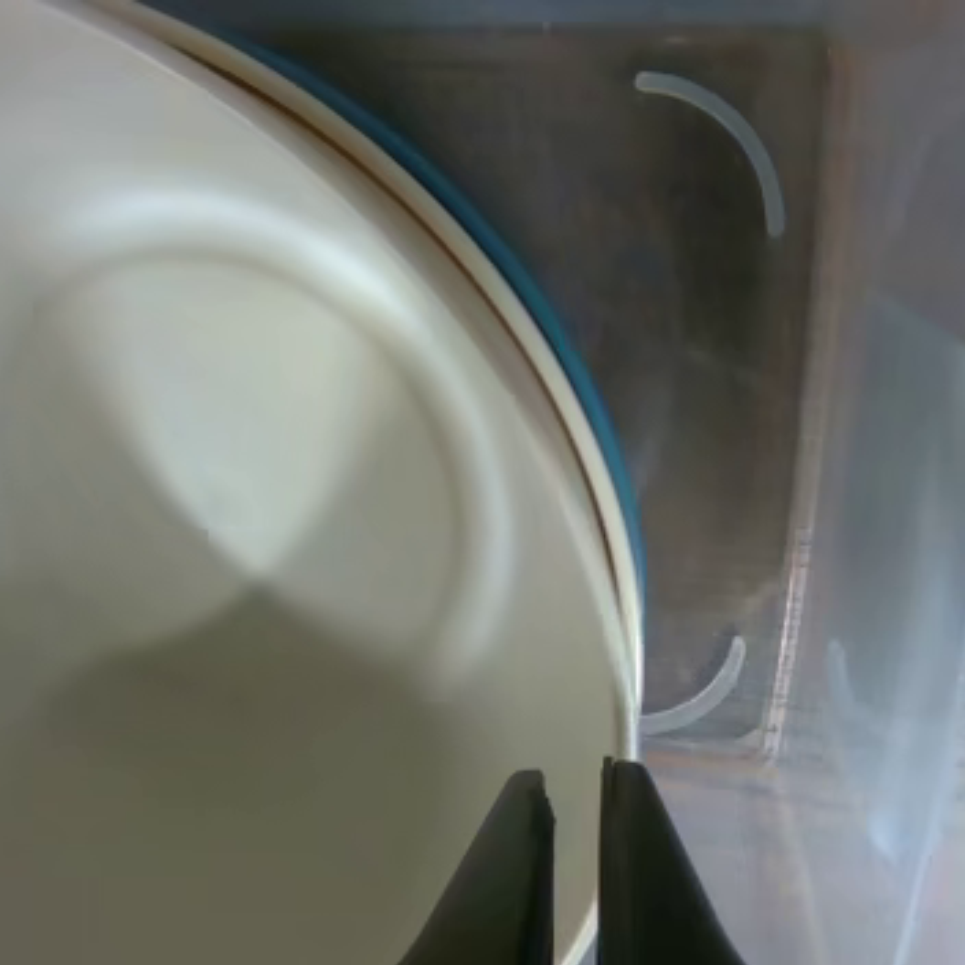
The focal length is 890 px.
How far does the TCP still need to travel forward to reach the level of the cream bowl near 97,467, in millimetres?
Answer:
92 millimetres.
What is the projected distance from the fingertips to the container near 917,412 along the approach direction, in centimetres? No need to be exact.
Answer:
10 centimetres.
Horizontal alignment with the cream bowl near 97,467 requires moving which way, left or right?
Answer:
Left.
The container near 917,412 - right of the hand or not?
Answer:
Yes.
